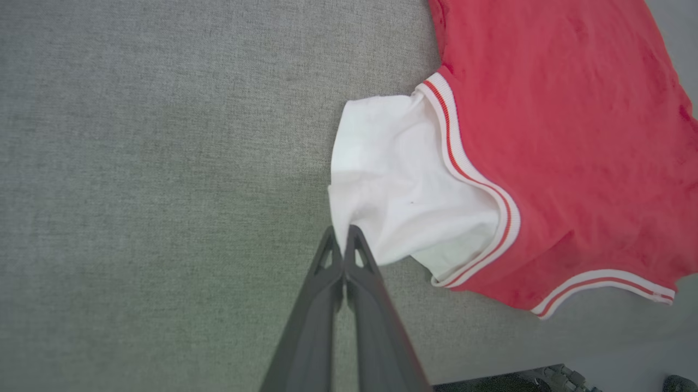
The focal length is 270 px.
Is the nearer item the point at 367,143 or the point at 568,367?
the point at 367,143

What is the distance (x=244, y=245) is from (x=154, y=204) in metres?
0.049

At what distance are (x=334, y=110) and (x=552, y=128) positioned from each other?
171mm

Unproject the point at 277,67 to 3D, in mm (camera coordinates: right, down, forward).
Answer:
(-41, -83, 155)

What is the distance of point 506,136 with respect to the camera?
18.7cm

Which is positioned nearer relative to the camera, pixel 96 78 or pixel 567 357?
pixel 96 78

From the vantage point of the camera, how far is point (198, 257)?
5.46 inches

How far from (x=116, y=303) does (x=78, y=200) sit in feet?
0.178

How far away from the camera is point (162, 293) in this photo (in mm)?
134

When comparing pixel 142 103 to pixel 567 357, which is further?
pixel 567 357

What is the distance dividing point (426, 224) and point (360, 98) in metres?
0.087

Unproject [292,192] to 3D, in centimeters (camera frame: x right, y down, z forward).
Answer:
(-3.2, -0.9, 15.2)

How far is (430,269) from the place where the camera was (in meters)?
0.165

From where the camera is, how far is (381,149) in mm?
154

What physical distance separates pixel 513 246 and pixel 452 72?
0.113 meters

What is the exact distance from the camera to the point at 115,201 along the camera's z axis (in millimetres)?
129

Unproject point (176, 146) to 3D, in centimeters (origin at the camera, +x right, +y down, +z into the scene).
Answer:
(-9.0, -3.3, 13.8)

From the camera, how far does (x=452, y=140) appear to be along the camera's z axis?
162mm

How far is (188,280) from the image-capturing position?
0.137m

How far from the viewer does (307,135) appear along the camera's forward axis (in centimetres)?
15.6

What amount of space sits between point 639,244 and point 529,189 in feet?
0.458
